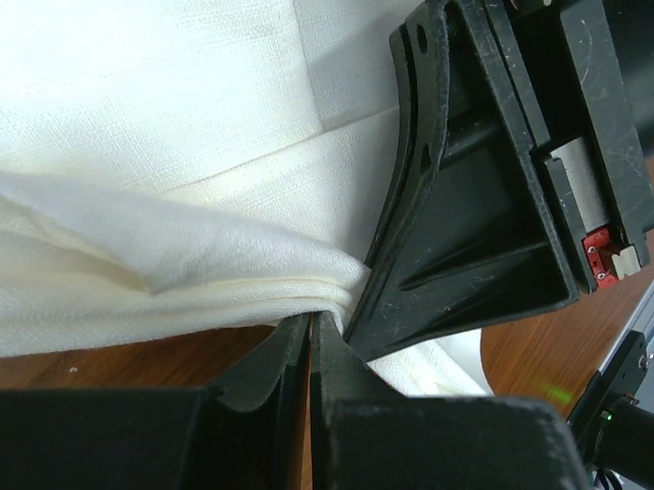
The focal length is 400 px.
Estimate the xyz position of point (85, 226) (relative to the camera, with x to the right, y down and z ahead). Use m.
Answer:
(-0.066, -0.006, 0.105)

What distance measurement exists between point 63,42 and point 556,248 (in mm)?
145

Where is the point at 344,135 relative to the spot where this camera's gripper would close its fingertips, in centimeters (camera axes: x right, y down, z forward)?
(1.3, -6.9, 0.8)

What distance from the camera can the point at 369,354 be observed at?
145 millimetres

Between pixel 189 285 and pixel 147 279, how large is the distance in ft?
0.042

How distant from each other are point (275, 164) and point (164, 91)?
0.139ft

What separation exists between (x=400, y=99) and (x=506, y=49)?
0.205ft

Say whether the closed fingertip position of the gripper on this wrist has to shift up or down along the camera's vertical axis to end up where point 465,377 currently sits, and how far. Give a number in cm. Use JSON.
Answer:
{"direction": "down", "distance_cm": 3.9}

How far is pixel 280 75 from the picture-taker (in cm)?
13.7

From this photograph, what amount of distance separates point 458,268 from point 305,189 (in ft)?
0.203

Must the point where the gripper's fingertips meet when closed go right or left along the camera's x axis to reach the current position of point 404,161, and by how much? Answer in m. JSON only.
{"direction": "right", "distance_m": 0.035}

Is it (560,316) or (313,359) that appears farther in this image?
(560,316)

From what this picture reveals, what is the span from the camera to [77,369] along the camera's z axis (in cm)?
12.0

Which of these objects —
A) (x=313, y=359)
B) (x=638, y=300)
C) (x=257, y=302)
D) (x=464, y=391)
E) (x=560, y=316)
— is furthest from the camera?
(x=638, y=300)

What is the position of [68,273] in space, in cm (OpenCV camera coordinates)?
(-7.2, 0.7, 10.8)

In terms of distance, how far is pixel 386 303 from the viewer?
13.7 cm

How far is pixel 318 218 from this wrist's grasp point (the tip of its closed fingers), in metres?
0.036

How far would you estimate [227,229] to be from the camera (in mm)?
128

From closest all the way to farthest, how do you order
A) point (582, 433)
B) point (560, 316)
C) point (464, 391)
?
point (464, 391) → point (560, 316) → point (582, 433)

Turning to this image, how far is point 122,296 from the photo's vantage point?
11.3 centimetres

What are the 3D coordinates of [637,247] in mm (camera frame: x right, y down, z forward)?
(87, 0, 113)

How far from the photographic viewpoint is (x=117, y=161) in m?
0.112

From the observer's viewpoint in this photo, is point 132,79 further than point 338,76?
No

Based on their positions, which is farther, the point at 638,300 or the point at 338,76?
the point at 638,300

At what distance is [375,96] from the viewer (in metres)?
0.163

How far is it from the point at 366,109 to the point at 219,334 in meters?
0.105

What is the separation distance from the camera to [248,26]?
125mm
